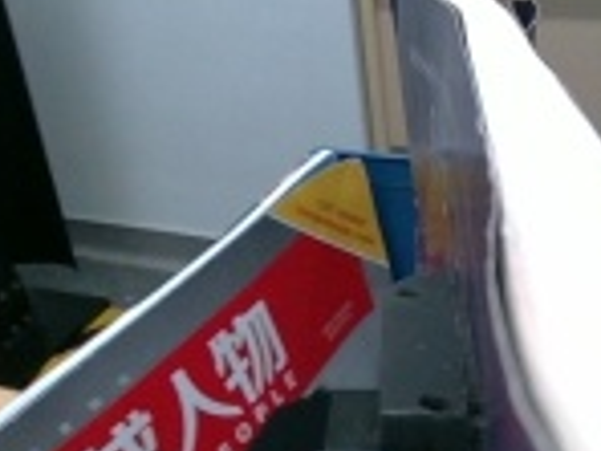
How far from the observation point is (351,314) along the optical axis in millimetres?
345

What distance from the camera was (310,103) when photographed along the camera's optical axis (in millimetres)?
1663

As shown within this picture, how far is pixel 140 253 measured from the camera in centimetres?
202.5

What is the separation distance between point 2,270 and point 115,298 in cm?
23.8

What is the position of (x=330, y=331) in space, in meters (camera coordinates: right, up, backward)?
(0.013, -0.040, -0.335)

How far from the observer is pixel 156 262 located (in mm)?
2004

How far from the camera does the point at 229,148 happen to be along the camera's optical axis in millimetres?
1796

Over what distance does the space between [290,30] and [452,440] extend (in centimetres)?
156.8

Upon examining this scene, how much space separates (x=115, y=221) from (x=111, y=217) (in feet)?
0.040

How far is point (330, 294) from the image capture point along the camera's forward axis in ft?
1.101

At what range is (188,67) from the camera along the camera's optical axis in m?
1.742

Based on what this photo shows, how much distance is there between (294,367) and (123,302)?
1622mm

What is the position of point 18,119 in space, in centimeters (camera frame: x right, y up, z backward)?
(-48.7, 18.2, -164.4)

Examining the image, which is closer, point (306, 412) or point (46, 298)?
point (306, 412)

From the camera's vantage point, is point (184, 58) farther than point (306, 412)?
Yes

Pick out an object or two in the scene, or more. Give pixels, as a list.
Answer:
- red band [148,424]

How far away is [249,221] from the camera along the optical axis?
30.4 centimetres
